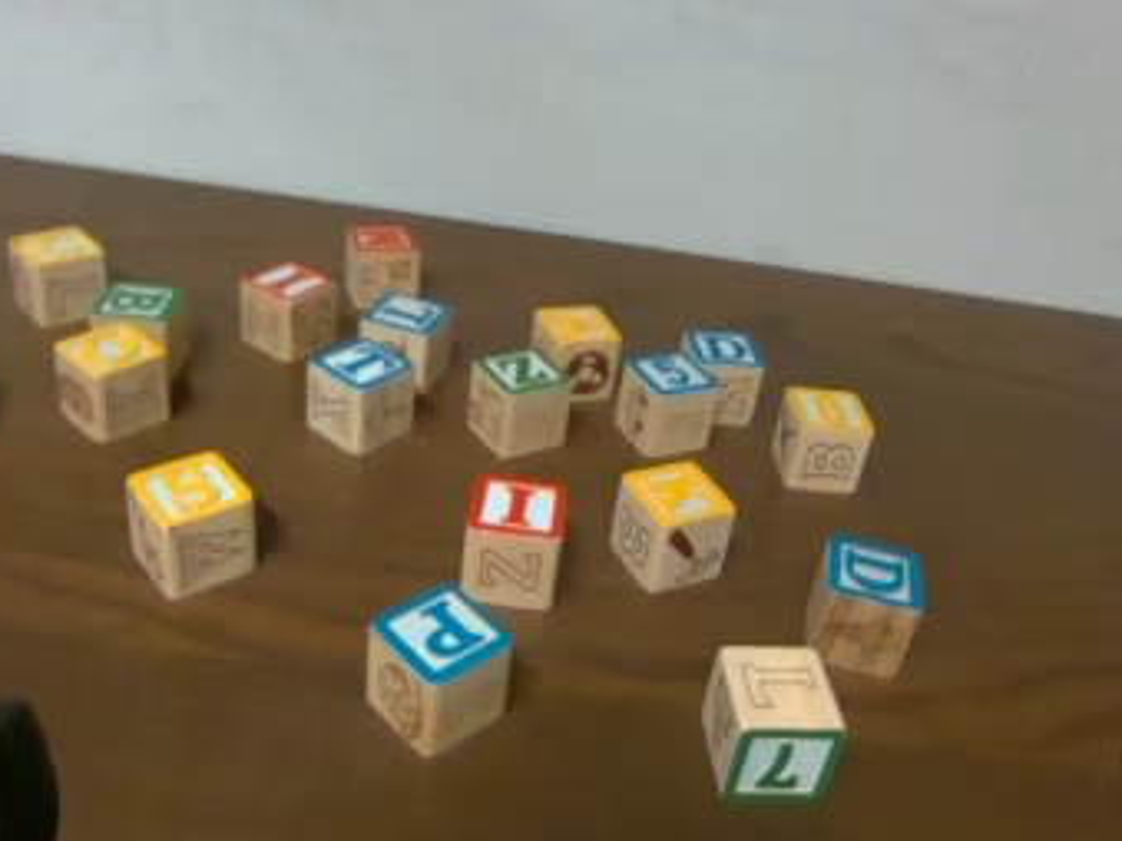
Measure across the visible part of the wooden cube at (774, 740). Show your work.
Actual size ≈ 4.2 cm
Opposite edges: (774, 647), (774, 802)
Size in the image = 802 − 647 = 155 px
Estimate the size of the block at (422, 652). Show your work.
Actual size ≈ 4.3 cm
Opposite edges: (383, 613), (490, 721)
Size in the image = √((490 − 383)² + (721 − 613)²) = 152 px
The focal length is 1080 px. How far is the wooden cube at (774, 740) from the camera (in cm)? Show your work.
Distance from the camera = focal length × actual size ÷ size in the image = 1080 × 4.2 ÷ 155 = 29.3 cm
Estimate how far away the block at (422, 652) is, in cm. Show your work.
Distance from the camera = focal length × actual size ÷ size in the image = 1080 × 4.3 ÷ 152 = 30.6 cm
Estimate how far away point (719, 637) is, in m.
0.353
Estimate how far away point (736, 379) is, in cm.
45.4
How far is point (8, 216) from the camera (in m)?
0.543
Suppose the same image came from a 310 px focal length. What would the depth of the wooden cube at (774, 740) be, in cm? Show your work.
Distance from the camera = focal length × actual size ÷ size in the image = 310 × 4.2 ÷ 155 = 8.4 cm
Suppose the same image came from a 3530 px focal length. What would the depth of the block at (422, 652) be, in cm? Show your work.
Distance from the camera = focal length × actual size ÷ size in the image = 3530 × 4.3 ÷ 152 = 99.9 cm
